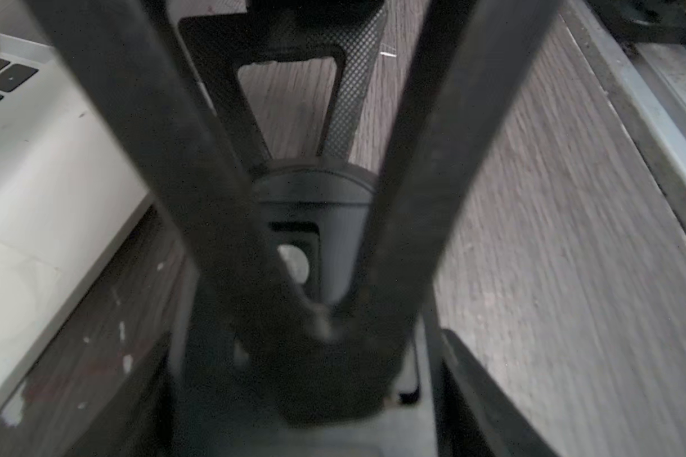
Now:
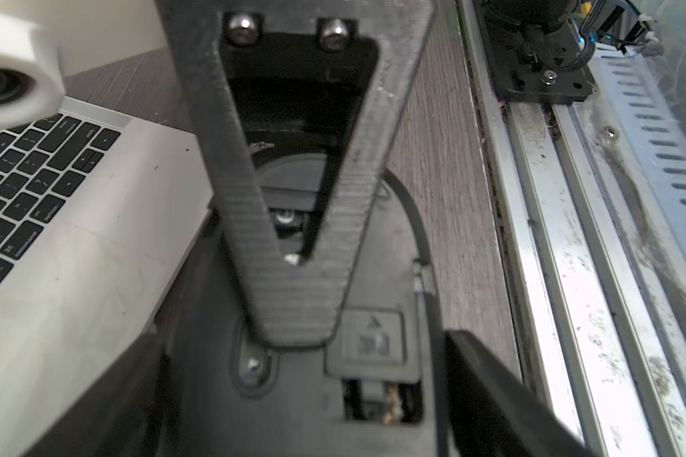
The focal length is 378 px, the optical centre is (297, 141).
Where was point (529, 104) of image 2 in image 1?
[667, 46]
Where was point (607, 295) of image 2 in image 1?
out of view
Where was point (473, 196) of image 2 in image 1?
[620, 169]
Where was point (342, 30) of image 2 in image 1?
moved
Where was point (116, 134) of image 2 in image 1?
[31, 72]
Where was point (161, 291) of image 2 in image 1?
[43, 329]
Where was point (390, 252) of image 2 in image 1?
moved
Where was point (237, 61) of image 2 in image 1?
moved
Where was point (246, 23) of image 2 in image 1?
moved
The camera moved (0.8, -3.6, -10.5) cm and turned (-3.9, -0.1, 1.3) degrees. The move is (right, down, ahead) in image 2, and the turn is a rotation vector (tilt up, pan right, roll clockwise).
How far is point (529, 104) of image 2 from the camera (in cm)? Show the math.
Match in image 1: (667, 46)
Lens distortion: small
Without the rotation = (667, 46) rotated by (3.9, 0.1, -1.3) degrees = (673, 9)
Disparity in x = 673 - 529 = 144 px
Pixels from centre = 673 - 297 = 376 px
Depth = (focal length · move right - pixels from centre · move ahead) / disparity = (378 · 0.8 - 376 · (-10.5)) / 144 = (302.4 - (-3948)) / 144 = 4250.4 / 144 = 29.5 cm
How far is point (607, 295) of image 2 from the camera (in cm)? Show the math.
Match in image 1: out of view, so can't triangulate
Depth ≈ 20.5 cm
